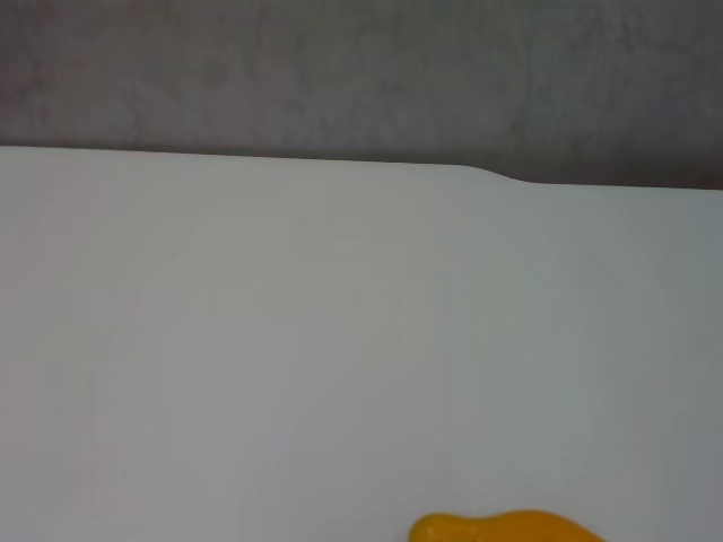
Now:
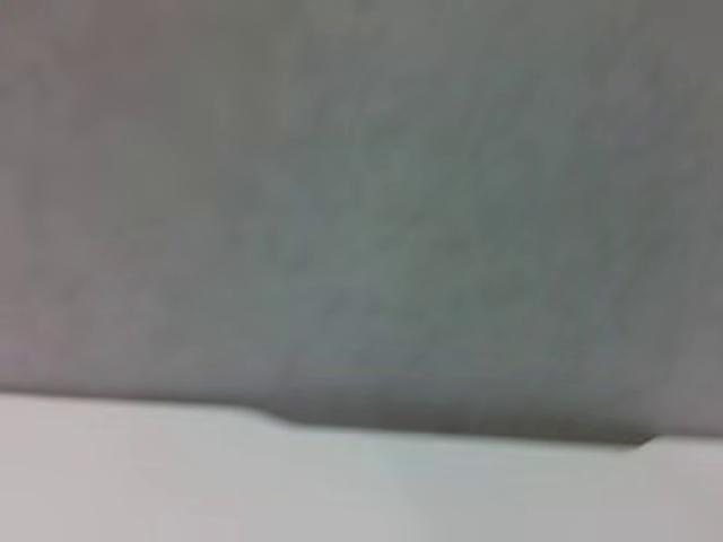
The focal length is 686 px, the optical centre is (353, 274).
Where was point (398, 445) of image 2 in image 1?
[642, 210]
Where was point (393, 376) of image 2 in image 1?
[633, 136]
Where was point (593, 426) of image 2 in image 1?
out of view
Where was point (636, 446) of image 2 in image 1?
out of view
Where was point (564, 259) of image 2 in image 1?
out of view
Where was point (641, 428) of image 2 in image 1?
out of view
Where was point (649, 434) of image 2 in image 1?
out of view
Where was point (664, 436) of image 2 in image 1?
out of view
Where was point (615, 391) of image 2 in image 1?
out of view
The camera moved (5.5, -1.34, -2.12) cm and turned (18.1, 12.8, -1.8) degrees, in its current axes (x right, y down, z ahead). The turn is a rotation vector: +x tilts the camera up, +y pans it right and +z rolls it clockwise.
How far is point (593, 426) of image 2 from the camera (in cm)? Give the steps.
Same point in image 1: out of view, so can't triangulate
Depth ≈ 65.0 cm
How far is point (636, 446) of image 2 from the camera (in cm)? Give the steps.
Same point in image 1: out of view, so can't triangulate
Depth ≈ 64.9 cm
